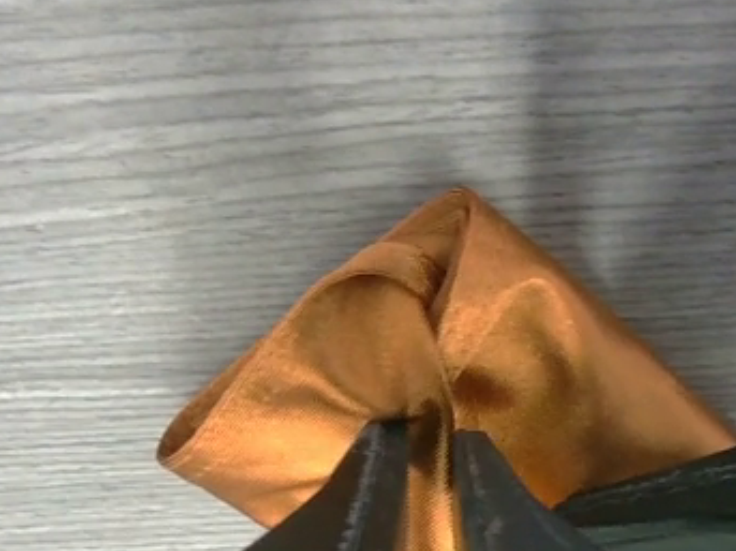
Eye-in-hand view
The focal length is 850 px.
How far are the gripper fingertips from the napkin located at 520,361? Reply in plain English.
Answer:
Approximately 22 millimeters.
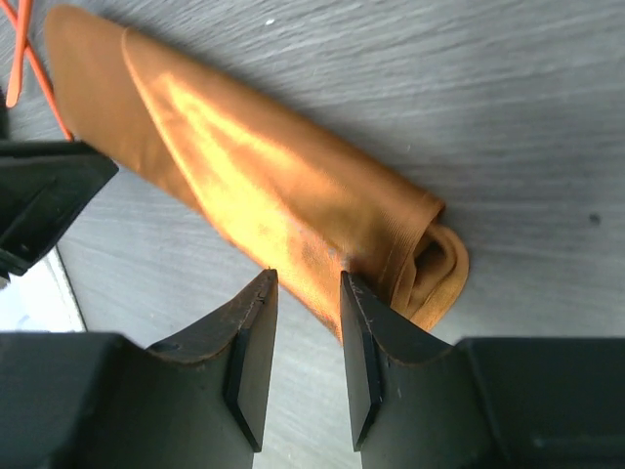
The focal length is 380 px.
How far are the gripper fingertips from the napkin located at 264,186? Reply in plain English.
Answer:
Approximately 43 millimeters.
